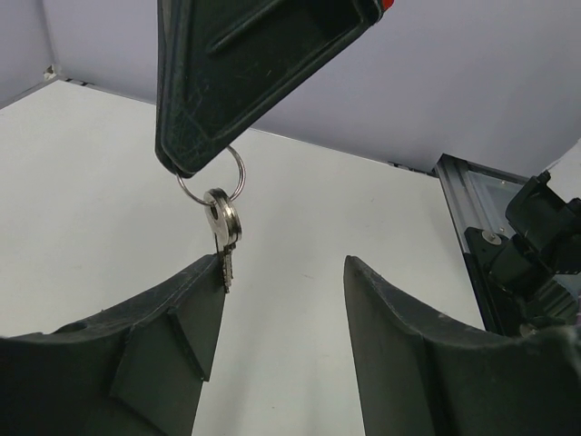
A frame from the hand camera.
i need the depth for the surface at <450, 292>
Seen from the camera, the surface at <450, 292> lies at a depth of 43.6cm.
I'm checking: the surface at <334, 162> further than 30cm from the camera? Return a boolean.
true
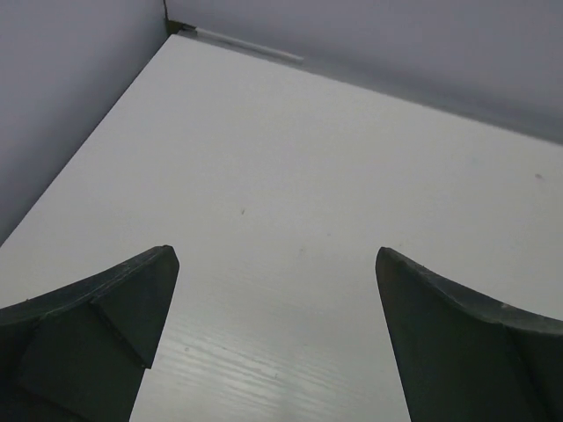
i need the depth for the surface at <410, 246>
Seen from the camera, the surface at <410, 246> lies at a depth of 35.3cm.
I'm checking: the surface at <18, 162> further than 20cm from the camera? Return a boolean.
true
